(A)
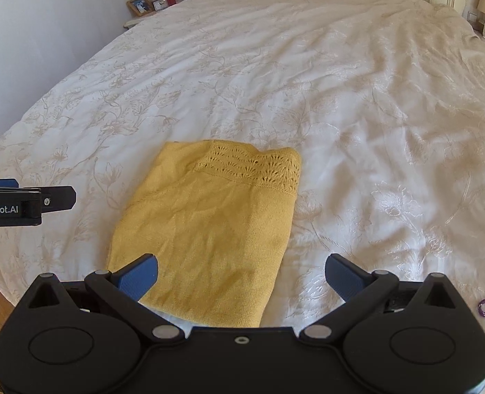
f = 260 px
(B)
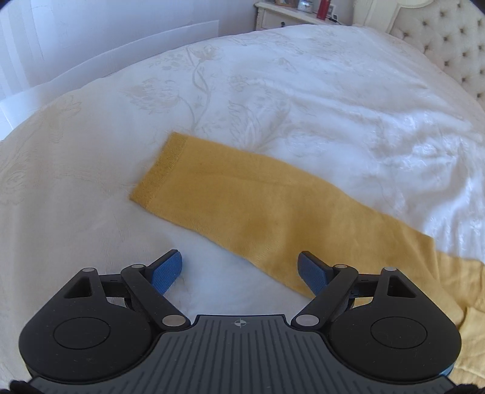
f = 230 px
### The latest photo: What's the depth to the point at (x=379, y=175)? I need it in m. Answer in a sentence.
Measured from the camera, the point at (x=379, y=175) is 0.240 m away.

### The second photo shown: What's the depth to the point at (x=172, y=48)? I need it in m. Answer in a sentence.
Seen from the camera, the point at (x=172, y=48) lies at a depth of 0.916 m.

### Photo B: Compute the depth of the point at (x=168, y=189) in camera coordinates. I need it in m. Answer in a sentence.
The point at (x=168, y=189) sits 0.175 m from the camera.

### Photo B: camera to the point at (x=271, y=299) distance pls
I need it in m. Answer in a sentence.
The point at (x=271, y=299) is at a depth of 0.155 m.

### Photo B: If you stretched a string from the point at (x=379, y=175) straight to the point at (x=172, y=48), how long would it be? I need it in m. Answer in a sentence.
A straight line from the point at (x=379, y=175) to the point at (x=172, y=48) would be 1.134 m long.

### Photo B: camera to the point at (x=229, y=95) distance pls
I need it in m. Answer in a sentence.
The camera is separated from the point at (x=229, y=95) by 0.238 m.

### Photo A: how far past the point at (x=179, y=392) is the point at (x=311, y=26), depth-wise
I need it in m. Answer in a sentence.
Subtracting the depth of the point at (x=179, y=392) from that of the point at (x=311, y=26) gives 0.638 m.

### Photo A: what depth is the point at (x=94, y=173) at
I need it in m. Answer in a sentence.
Seen from the camera, the point at (x=94, y=173) lies at a depth of 0.406 m.

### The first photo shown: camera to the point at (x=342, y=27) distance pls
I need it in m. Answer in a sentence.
The camera depth at the point at (x=342, y=27) is 0.659 m.

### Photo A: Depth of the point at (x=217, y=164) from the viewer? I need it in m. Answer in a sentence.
As far as I can tell, the point at (x=217, y=164) is 0.343 m from the camera.

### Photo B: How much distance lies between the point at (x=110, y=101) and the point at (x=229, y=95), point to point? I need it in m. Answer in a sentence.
The point at (x=110, y=101) and the point at (x=229, y=95) are 0.133 m apart.

